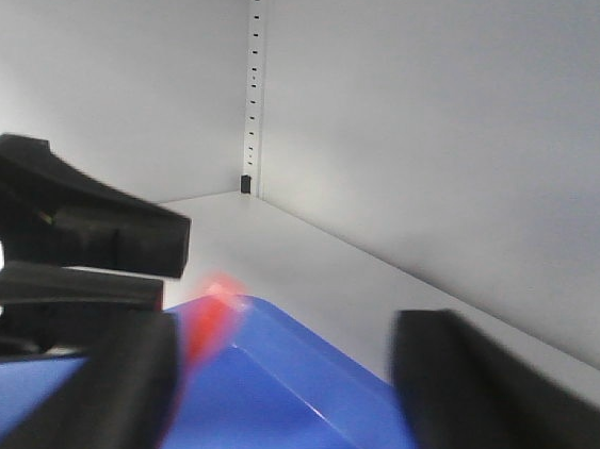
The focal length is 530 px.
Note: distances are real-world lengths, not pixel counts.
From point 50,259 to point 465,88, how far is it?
358 mm

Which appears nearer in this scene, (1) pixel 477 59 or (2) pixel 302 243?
(1) pixel 477 59

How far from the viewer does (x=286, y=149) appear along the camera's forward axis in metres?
0.625

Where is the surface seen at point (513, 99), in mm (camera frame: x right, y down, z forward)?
(163, -96, 403)

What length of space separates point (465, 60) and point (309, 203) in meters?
0.247

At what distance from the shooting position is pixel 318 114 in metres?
0.572

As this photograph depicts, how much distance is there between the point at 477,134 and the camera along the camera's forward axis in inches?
16.96

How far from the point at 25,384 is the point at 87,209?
0.160 metres

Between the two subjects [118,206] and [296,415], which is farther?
[296,415]

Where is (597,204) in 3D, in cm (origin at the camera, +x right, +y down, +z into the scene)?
(20.7, -1.4, 37.2)

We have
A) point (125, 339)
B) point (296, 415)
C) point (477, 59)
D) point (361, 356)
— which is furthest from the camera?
point (477, 59)

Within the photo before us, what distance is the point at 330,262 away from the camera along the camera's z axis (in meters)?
0.516

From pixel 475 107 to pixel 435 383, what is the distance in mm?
383

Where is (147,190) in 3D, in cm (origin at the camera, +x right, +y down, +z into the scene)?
(-18.2, -4.0, 61.8)

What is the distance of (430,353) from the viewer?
0.093 metres

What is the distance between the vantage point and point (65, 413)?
0.244ft

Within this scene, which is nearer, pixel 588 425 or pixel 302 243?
pixel 588 425

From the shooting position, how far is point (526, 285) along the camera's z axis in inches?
16.68

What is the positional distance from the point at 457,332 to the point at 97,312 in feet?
0.354

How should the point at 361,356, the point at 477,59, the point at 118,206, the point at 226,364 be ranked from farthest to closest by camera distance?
1. the point at 477,59
2. the point at 361,356
3. the point at 226,364
4. the point at 118,206

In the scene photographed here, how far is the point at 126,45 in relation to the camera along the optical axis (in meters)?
0.540

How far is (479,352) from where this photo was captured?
92 millimetres

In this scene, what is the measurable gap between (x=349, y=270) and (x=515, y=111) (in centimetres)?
20.2
